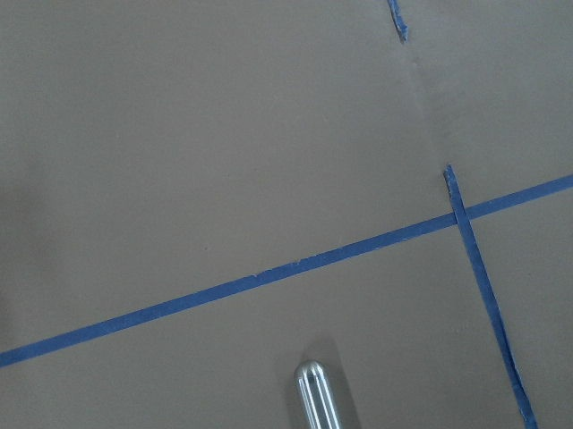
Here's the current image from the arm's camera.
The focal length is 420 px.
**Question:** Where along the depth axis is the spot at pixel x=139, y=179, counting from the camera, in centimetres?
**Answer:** around 31.2 centimetres

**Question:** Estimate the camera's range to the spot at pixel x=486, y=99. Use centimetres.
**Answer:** around 33.3 centimetres

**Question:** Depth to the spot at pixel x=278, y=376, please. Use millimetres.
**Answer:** around 306 millimetres

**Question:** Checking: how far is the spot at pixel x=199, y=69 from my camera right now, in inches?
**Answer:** around 12.7 inches

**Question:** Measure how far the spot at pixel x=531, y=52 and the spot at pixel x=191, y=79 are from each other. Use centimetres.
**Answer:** around 27.5 centimetres

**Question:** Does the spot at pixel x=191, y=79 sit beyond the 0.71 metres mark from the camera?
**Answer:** no

